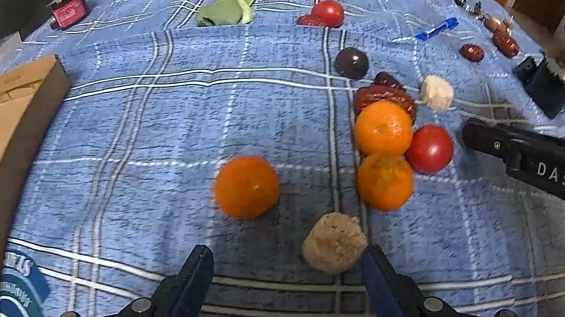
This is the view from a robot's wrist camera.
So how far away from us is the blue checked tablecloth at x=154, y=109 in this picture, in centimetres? 18.1 centimetres.
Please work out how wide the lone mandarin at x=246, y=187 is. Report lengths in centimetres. 3.2 centimetres.
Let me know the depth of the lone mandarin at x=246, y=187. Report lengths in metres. 0.125 metres.
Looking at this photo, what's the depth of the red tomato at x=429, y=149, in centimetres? 14.7 centimetres.
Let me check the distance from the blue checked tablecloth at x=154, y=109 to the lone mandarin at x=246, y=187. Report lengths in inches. 4.4 inches.
